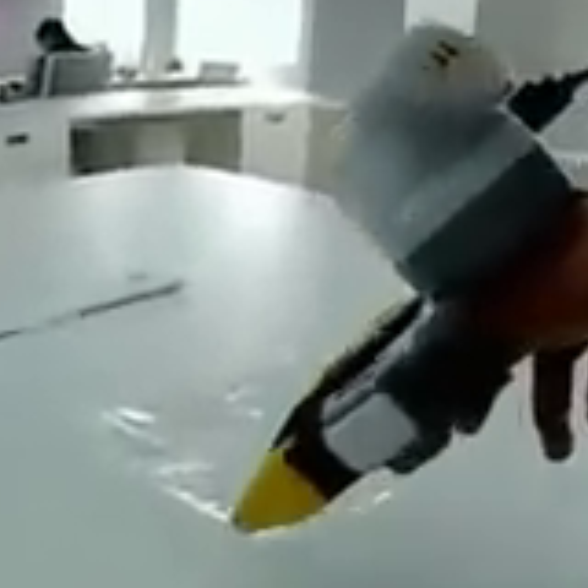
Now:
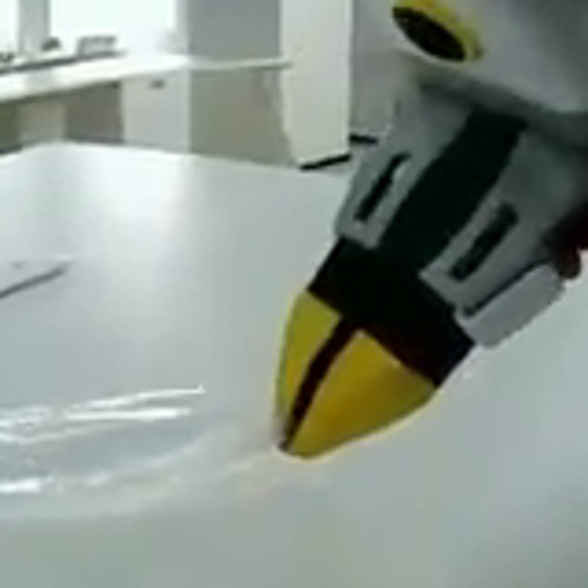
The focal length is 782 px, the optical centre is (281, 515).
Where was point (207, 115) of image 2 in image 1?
[324, 153]
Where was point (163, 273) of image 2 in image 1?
[272, 303]
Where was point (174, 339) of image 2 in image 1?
[278, 368]
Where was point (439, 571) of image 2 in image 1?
out of view
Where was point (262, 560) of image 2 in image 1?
[345, 587]
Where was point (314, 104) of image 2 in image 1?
hidden
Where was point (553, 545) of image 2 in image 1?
out of view
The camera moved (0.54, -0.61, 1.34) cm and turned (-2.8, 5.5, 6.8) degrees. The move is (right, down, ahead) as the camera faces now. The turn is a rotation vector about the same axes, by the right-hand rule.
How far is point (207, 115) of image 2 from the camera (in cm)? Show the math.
Match in image 1: (324, 153)
Lens distortion: too large to triangulate
Depth ≈ 348.1 cm
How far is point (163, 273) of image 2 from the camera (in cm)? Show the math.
Match in image 1: (272, 303)
Lens distortion: too large to triangulate
Depth ≈ 65.0 cm
